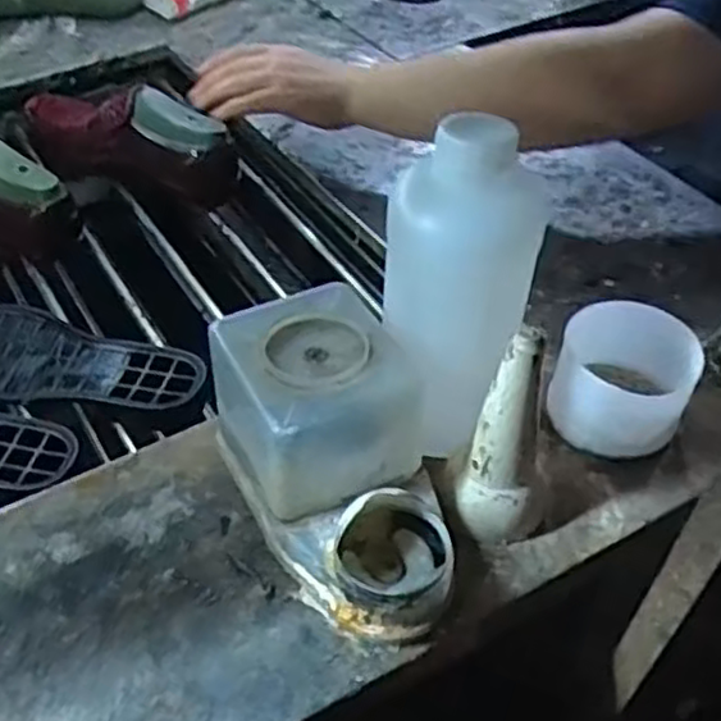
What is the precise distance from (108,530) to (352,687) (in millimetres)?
195

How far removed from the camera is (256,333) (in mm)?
524

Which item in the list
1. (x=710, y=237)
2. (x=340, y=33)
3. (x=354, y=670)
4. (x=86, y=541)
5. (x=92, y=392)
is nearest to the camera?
(x=354, y=670)

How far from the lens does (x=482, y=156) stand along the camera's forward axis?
0.482 meters

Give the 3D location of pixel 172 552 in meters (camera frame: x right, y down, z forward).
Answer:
(-0.123, 0.125, 0.540)

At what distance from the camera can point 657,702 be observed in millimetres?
690

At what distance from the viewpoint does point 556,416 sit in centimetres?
61.2

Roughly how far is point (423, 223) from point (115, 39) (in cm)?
77.6

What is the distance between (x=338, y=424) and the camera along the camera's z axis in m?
0.486

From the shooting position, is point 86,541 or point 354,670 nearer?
point 354,670

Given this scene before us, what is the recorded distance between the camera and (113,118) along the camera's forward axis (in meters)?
0.892

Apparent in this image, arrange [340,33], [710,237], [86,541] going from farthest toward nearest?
[340,33] > [710,237] > [86,541]

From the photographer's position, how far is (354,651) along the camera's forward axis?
1.620ft

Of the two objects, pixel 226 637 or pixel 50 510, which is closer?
pixel 226 637

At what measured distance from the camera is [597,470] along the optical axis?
1.993 ft

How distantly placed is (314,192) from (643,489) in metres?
0.469

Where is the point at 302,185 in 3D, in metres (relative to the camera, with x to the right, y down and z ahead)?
(-0.062, -0.182, 0.908)

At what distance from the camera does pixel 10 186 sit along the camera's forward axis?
32.52 inches

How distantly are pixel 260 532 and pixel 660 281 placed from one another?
41.9cm

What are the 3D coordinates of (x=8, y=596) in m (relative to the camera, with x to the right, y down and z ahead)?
(-0.224, 0.150, 0.515)

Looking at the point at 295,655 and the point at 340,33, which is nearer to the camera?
the point at 295,655

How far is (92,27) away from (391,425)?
2.775ft

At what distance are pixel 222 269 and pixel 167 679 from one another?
1.923 feet
